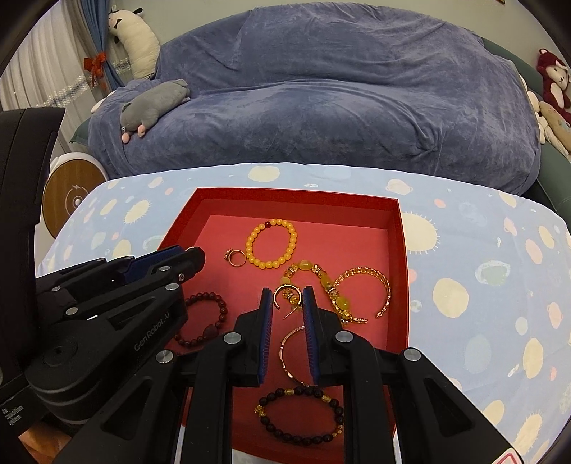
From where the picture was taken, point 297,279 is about 22.2 cm away.
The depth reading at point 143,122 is 80.6 cm.
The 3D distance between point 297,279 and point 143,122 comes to 106.8 cm.
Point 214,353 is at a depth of 6.7 cm.
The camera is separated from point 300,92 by 74.2 cm.
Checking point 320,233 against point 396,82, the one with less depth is point 320,233.
